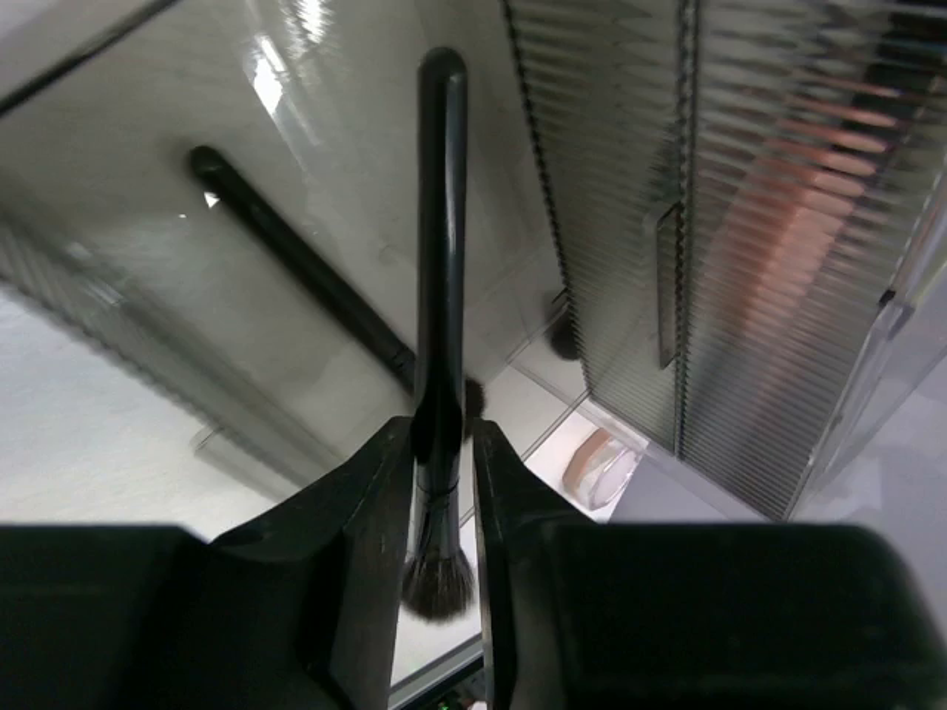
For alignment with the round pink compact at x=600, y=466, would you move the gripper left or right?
right
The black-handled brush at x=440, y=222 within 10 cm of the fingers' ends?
yep
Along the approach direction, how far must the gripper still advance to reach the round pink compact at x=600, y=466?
approximately 14.4 cm
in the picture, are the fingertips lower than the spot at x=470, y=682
nope
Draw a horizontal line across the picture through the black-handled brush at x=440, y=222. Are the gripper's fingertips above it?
nope
